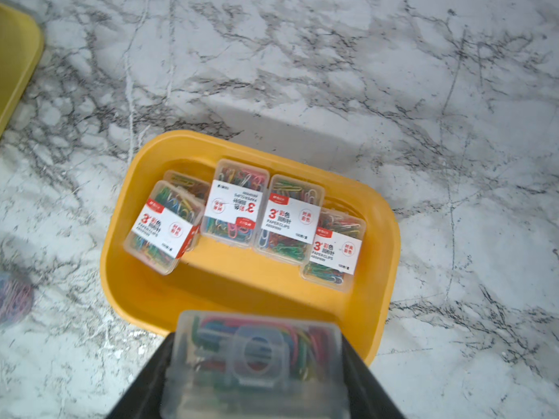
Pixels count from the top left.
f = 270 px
Seen from the camera, the point at (309, 408) lies at a depth of 7.3 centimeters.
Seen from the camera, the point at (137, 167) lies at a depth of 23.3 centimeters.
Seen from the camera, the point at (100, 39) lies at a depth of 30.1 centimeters.
Seen from the camera, the point at (237, 95) lies at a depth of 30.7 centimeters.
